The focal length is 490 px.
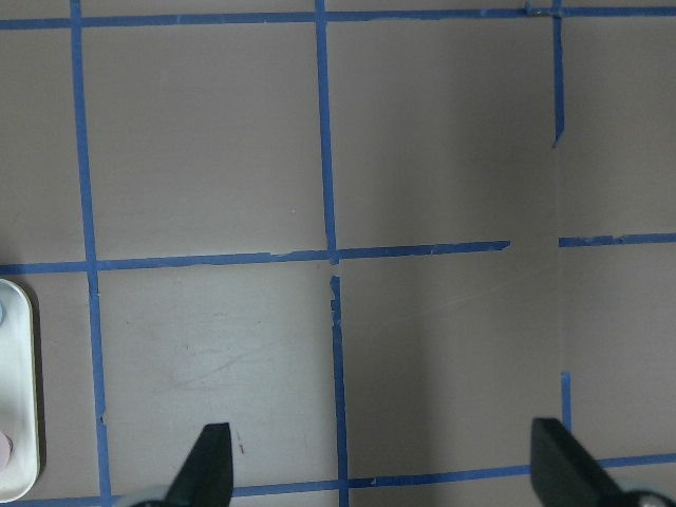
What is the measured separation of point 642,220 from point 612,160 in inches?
2.84

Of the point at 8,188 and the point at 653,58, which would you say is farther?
the point at 653,58

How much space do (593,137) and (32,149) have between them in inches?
22.34

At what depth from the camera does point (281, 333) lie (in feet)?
1.638

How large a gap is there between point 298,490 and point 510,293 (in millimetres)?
301

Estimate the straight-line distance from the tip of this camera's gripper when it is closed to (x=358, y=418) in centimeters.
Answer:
36.4

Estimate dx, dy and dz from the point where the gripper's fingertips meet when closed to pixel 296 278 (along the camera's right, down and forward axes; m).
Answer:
(-0.058, -0.034, 0.338)

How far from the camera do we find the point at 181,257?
0.491m

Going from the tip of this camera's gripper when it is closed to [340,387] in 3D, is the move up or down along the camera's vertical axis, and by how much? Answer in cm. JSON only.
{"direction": "down", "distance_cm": 7.8}

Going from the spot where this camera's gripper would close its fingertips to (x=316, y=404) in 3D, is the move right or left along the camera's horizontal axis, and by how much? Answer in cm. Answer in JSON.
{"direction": "left", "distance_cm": 3.8}

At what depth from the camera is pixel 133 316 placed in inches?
19.28

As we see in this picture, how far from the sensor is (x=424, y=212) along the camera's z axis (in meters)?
0.504

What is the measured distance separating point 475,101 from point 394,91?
0.278 feet

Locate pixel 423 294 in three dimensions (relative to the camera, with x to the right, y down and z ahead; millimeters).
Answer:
(85, 40, 507)

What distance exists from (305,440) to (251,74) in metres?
0.376

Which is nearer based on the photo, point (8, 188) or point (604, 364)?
point (8, 188)

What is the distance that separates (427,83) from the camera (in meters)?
0.500

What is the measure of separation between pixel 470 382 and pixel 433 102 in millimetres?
292

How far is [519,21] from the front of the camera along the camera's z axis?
0.503 metres

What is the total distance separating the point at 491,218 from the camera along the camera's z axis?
1.669 feet

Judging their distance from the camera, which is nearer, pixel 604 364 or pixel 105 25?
pixel 105 25

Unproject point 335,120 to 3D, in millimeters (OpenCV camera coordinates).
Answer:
(-6, -136, 495)

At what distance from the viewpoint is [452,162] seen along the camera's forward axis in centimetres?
50.4

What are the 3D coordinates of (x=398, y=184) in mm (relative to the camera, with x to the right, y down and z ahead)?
(59, -73, 501)

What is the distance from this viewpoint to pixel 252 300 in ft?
1.628
